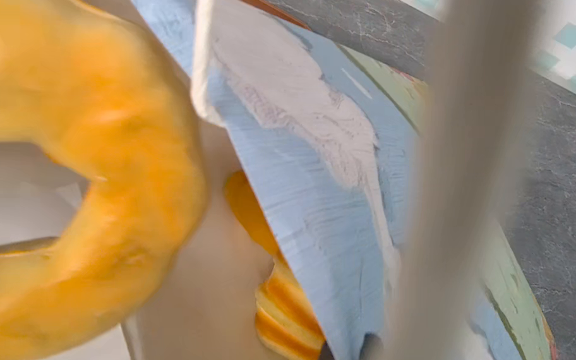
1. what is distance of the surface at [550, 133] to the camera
17.9 inches
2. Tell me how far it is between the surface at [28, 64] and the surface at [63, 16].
0.5 inches
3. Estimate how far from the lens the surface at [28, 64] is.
4.0 inches
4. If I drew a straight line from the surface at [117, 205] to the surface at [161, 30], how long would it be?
1.8 inches
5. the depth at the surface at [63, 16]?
4.2 inches
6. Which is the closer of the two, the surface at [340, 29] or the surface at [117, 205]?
The surface at [117, 205]
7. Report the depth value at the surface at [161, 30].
4.8 inches
